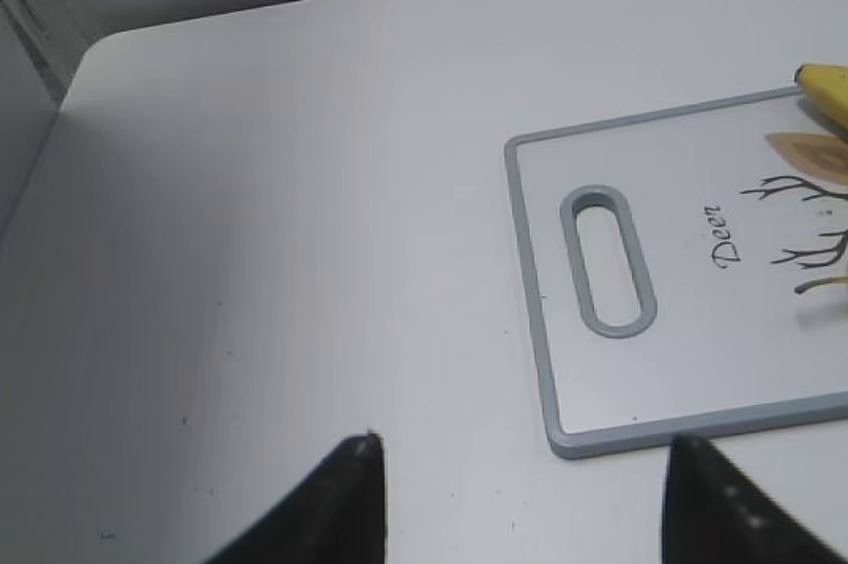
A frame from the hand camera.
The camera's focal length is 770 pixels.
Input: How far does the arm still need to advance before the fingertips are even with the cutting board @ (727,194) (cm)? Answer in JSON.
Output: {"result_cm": 33.1}
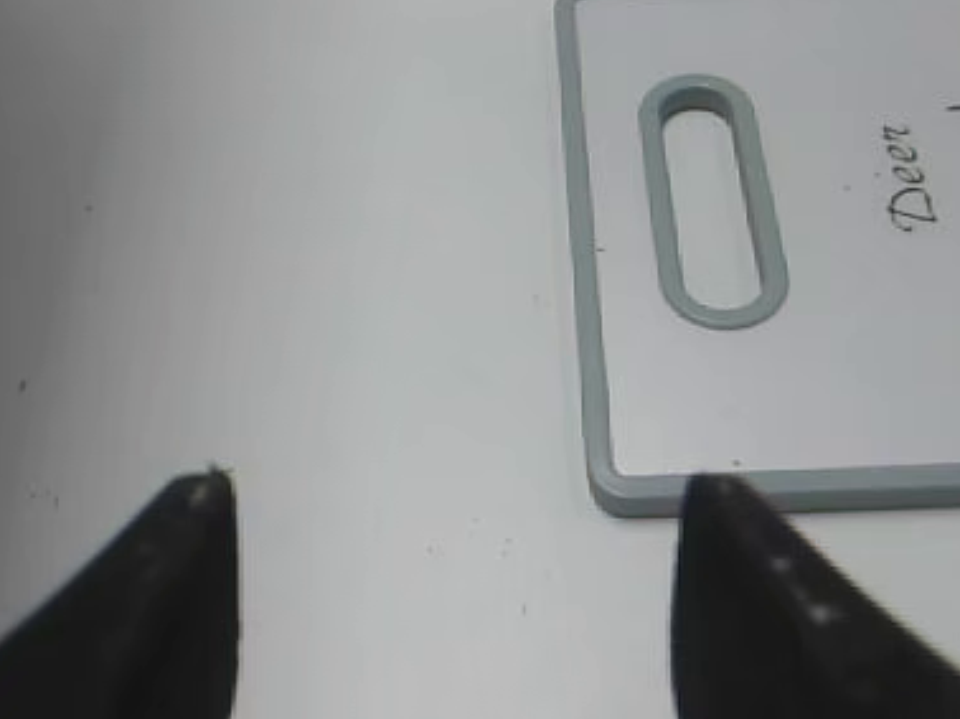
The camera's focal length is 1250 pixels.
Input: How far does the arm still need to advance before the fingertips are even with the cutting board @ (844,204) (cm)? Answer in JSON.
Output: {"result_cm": 28.4}
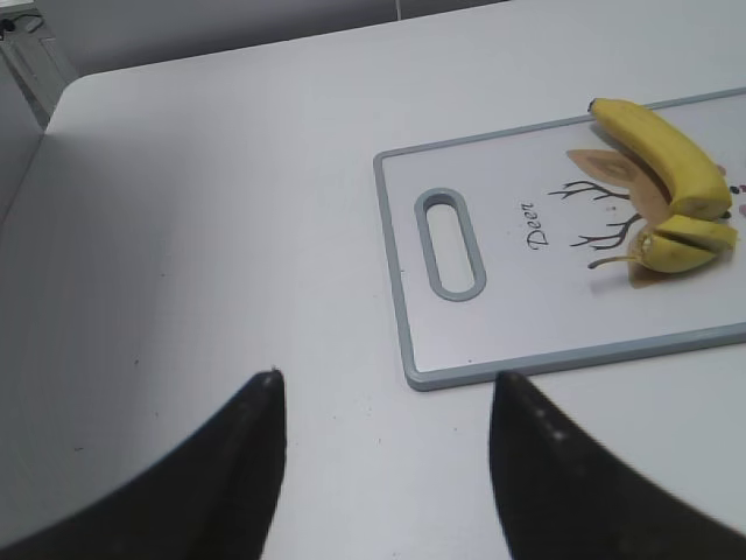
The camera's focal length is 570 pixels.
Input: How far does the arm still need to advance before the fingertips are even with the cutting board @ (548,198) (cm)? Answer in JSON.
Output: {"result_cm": 32.6}
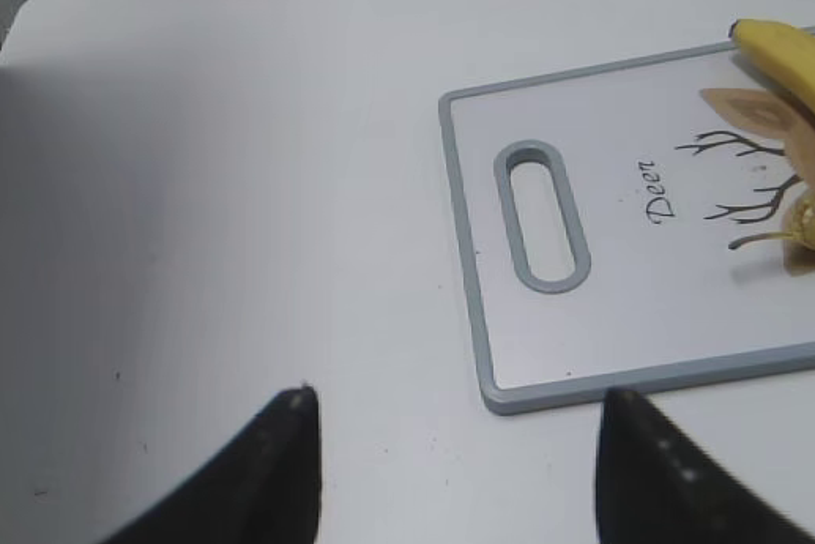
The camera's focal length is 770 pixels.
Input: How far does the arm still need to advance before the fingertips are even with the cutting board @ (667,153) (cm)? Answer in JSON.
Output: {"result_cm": 32.7}
